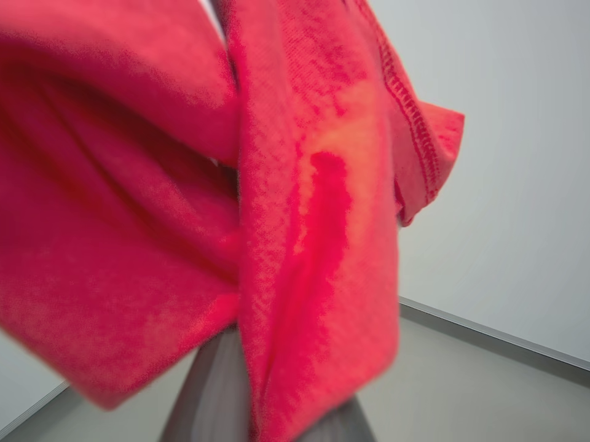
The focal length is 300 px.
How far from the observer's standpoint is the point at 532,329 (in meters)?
0.579

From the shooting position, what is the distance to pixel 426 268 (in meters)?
0.631

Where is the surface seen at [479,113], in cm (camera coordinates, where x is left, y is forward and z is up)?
(-27.3, 47.9, 16.0)

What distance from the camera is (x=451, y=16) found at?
438 mm

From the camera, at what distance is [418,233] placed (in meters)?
0.608

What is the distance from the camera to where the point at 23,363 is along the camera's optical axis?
42.4cm

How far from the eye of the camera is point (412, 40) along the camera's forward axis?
1.552 feet

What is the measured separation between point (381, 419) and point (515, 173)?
1.507 feet

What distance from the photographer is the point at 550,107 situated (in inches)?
17.25

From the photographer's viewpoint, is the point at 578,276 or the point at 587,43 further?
the point at 578,276

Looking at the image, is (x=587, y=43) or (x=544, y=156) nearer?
(x=587, y=43)

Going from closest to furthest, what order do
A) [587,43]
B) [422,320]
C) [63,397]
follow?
[587,43] → [63,397] → [422,320]

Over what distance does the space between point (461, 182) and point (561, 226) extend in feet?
0.495

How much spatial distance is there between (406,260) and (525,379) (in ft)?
1.033

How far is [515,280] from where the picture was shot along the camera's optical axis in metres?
0.559

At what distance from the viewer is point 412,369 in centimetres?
63.5

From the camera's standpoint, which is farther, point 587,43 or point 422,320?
point 422,320

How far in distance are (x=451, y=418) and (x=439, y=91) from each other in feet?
1.810

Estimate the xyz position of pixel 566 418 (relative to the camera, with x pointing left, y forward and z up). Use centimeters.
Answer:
(-47.0, 55.3, -34.3)

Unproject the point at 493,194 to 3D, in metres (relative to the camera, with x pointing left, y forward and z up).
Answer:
(-0.315, 0.518, 0.043)

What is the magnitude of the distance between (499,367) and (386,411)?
26.1cm

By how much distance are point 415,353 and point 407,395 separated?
0.328 ft

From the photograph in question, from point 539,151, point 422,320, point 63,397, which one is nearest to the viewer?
point 539,151
